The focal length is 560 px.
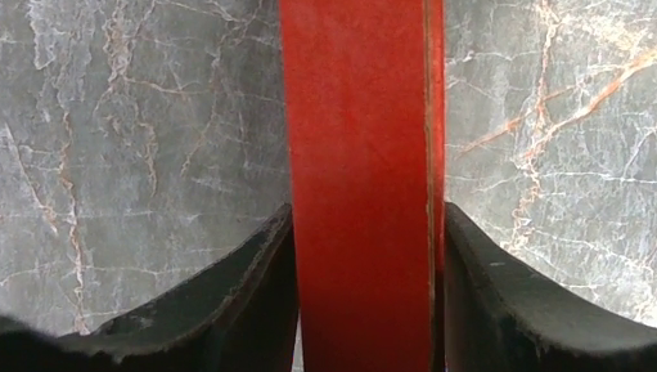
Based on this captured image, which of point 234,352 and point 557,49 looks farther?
point 557,49

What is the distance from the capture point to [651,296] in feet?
0.60

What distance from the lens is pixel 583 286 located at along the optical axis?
0.18 metres

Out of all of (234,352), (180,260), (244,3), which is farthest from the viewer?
(180,260)

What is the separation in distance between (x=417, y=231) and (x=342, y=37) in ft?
0.12

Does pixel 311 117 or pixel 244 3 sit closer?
pixel 311 117

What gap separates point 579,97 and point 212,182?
0.12m

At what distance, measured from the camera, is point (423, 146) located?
0.09 metres

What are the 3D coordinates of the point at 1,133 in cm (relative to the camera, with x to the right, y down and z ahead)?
(-9.8, -1.6, 17.4)

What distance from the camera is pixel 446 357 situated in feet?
0.42

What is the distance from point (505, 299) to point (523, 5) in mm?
109

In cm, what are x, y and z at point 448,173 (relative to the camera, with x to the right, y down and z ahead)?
(3.8, -0.4, 17.4)

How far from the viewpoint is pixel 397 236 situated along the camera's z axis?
96mm

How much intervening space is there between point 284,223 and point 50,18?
3.83 inches

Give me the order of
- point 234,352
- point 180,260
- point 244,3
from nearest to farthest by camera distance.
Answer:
point 234,352
point 244,3
point 180,260

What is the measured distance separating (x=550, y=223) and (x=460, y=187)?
0.108 feet

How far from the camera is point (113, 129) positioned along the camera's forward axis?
0.568ft

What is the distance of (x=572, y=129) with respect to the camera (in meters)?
0.17

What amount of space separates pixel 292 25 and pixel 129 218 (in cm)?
11.5

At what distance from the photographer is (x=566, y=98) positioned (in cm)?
16.7

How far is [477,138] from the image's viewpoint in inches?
6.73

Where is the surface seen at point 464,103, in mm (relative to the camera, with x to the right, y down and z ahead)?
(42, -25, 168)

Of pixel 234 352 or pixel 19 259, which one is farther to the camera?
pixel 19 259
